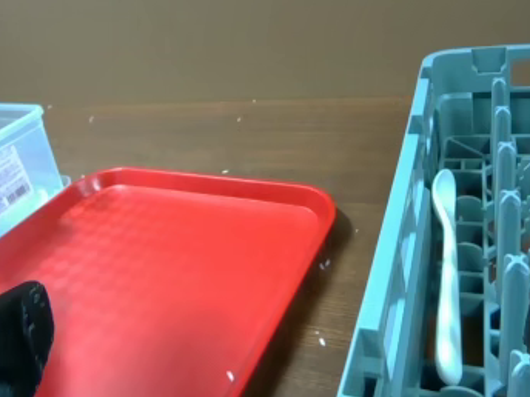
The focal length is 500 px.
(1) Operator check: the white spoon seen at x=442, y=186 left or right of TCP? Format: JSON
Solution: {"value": "right"}
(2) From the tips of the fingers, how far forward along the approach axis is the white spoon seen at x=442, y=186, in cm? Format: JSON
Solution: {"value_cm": 22.8}
